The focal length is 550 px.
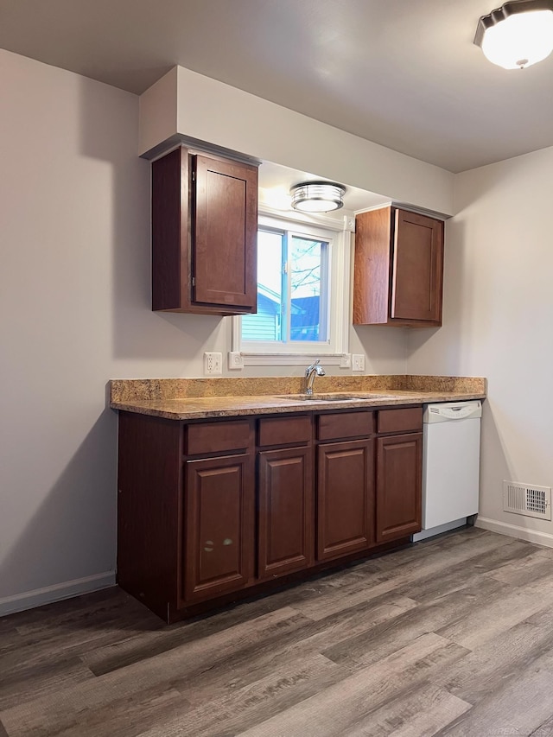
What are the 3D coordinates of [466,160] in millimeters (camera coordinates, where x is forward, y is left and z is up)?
(3514, -1219, 1338)

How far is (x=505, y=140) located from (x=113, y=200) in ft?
7.41

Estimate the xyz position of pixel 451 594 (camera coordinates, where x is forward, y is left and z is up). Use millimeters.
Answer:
(2549, -816, -1055)

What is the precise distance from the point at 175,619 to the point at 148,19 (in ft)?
7.70

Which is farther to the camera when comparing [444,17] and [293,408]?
[293,408]

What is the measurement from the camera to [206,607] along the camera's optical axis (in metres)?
2.31

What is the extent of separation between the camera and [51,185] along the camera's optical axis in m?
2.42

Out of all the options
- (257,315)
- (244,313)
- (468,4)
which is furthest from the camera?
(257,315)

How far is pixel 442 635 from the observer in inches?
85.4

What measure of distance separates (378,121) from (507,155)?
1.04m

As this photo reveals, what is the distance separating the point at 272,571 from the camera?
2.49m

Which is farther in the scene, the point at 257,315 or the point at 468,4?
the point at 257,315

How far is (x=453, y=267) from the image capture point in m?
3.80

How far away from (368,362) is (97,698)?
2.63 m

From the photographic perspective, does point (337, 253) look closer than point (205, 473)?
No

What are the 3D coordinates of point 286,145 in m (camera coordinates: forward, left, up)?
(2.79, -0.05, 1.14)

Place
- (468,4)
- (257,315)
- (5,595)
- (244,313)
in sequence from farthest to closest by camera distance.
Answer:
(257,315), (244,313), (5,595), (468,4)

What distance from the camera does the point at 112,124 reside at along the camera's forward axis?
2.59 m

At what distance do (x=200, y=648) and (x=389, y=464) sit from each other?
1.44 metres

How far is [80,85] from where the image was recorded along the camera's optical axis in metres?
2.49

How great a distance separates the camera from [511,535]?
3.44 m

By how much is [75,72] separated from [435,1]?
1.55m

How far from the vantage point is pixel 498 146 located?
3.28 meters
